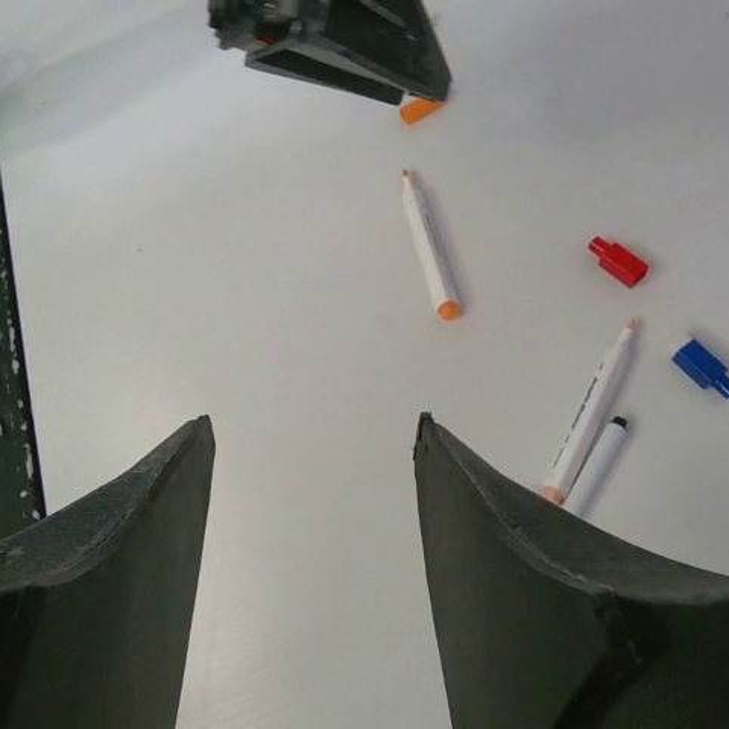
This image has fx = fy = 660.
Q: camera to the blue cap at pixel (x=700, y=365) distance pls
1) 63 centimeters
2) 33 centimeters
3) 117 centimeters
A: 2
Q: distance left right from fingers to the pen at pixel (x=436, y=272)?
1) 7 centimeters right
2) 7 centimeters left
A: 1
Q: Measure how far the red cap at pixel (x=624, y=266) is from the gripper's fingertips.
1) 123 centimeters
2) 59 centimeters
3) 14 centimeters
4) 28 centimeters
A: 4
Q: Right or left: which way to slide the gripper toward the blue cap at pixel (x=700, y=365)?
1) right
2) left
A: 1
Q: Would the gripper still be short of the pen at pixel (x=436, y=272) after advancing 9 centimeters in the direction it points?
1) Yes
2) No
A: 1
